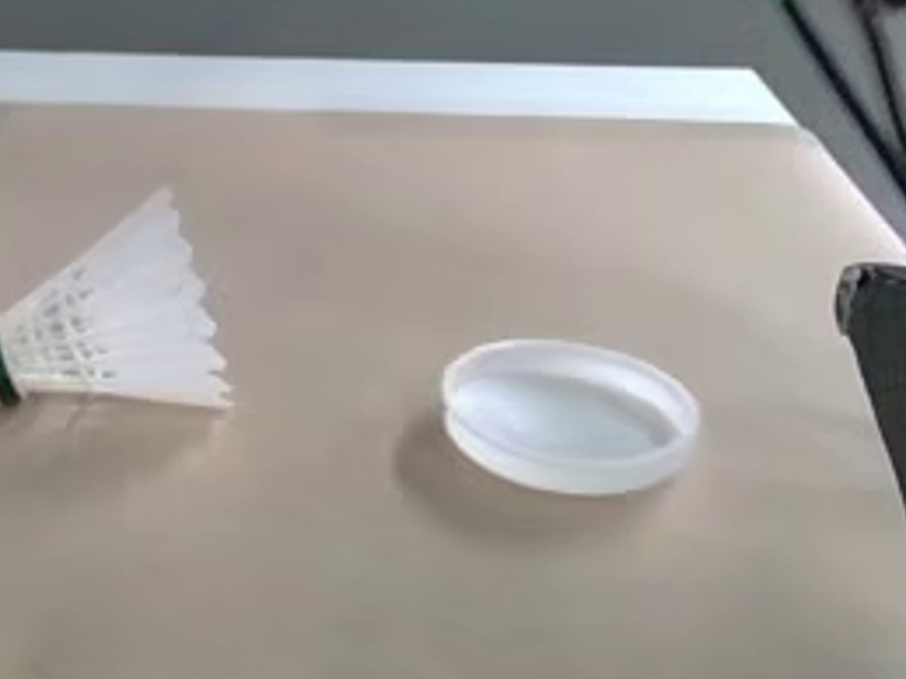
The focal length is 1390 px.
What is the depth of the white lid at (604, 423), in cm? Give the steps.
Real span: about 6.5 cm
Edge pixels: (445, 403), (699, 435)
Span in the image = sqrt((699 - 445)^2 + (435 - 403)^2) = 256 px
Depth = focal length * real span / span in the image = 1390 * 6.5 / 256 = 35.3 cm
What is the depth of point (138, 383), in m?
0.362
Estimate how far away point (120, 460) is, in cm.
35.1
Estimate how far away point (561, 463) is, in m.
0.334
